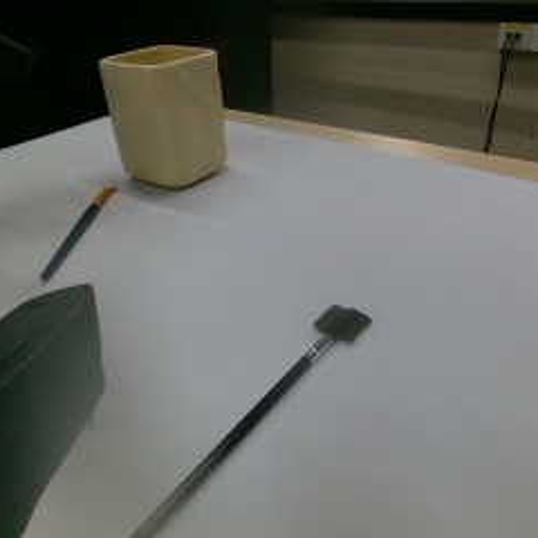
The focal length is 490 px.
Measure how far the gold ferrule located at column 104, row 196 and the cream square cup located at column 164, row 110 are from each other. Close to 9.6 centimeters.
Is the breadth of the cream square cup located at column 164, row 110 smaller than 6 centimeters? no
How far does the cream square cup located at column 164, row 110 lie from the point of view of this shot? I'd estimate 40.6 centimeters.
